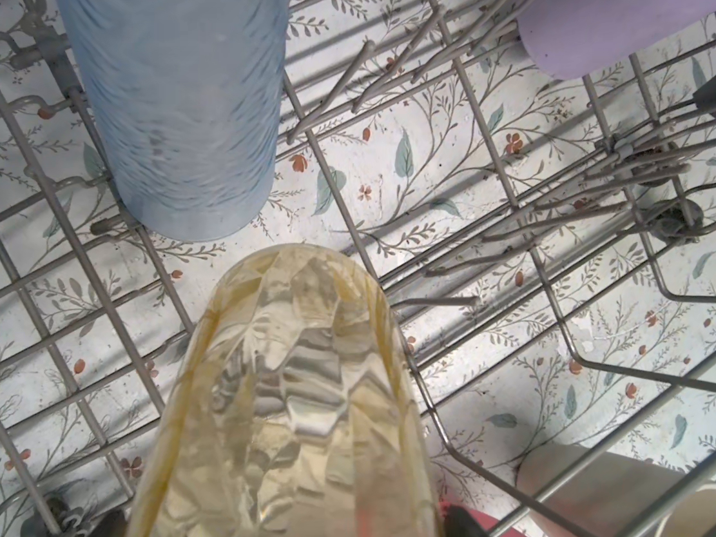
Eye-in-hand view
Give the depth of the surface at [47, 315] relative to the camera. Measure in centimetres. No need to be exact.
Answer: 22 centimetres
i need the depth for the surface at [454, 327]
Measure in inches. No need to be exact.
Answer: 13 inches
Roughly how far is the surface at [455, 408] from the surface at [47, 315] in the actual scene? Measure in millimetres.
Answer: 274 millimetres
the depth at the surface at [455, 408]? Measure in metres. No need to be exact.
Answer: 0.32 metres
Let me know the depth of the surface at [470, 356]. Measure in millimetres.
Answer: 330 millimetres
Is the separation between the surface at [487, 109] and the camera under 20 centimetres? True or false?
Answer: False
